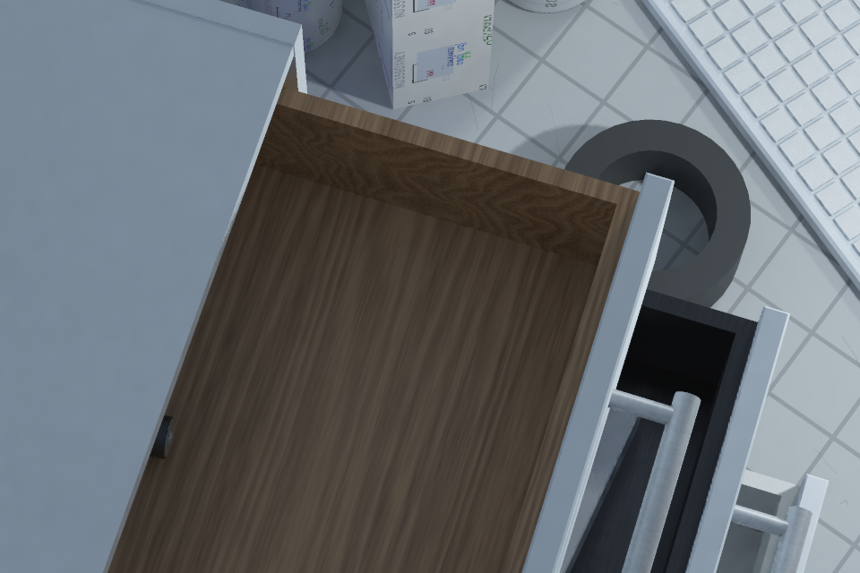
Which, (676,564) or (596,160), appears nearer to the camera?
(676,564)

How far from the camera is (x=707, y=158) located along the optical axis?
1684 mm

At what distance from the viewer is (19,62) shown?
1143 millimetres

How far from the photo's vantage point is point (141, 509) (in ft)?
3.91

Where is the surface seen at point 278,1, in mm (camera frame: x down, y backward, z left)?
(-168, -1677, 90)

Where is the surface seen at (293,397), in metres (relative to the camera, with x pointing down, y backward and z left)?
(0.047, -1.209, 0.058)

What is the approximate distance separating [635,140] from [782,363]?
16.0 centimetres

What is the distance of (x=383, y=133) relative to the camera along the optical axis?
3.826 feet

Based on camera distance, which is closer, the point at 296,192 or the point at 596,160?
the point at 296,192

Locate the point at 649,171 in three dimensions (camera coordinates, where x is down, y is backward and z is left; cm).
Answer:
(-7.0, -171.7, -13.2)

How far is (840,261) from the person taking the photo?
1707 millimetres

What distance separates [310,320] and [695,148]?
519mm

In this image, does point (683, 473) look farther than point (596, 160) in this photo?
No

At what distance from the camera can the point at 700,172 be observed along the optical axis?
168.1 centimetres

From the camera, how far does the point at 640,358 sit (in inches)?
52.24

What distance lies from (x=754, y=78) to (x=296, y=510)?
638mm

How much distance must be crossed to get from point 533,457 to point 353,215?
0.438ft

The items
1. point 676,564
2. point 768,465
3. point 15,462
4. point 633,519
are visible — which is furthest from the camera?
point 768,465

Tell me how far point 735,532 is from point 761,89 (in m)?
0.33

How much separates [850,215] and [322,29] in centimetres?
33.9

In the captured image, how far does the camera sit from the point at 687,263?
1.66 metres

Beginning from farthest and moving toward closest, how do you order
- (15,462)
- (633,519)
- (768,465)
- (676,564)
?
(768,465)
(633,519)
(676,564)
(15,462)

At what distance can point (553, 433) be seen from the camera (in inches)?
44.28
